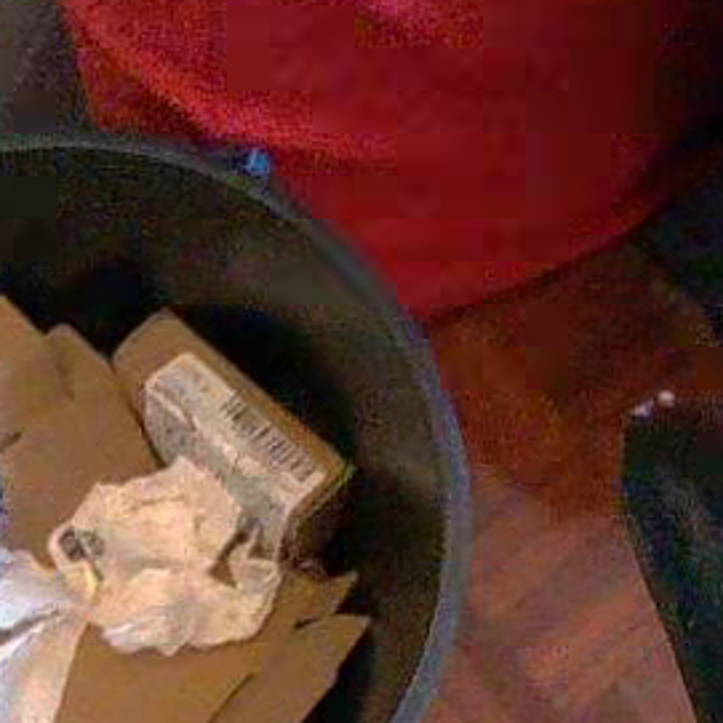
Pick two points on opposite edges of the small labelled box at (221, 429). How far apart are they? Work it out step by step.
Physical size ~ 12.8 cm
Opposite edges: (126, 339), (316, 519)
Size in the image = sqrt((316 - 126)**2 + (519 - 339)**2) = 262 px
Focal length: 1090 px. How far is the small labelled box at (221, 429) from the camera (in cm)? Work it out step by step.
Distance = focal length * physical size / size in the image = 1090 * 12.8 / 262 = 53.3 cm
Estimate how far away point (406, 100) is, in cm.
44.0
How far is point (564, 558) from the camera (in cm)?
69.0
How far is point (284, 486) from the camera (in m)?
0.50
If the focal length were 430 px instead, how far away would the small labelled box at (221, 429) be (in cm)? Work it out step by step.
Distance = focal length * physical size / size in the image = 430 * 12.8 / 262 = 21.0 cm
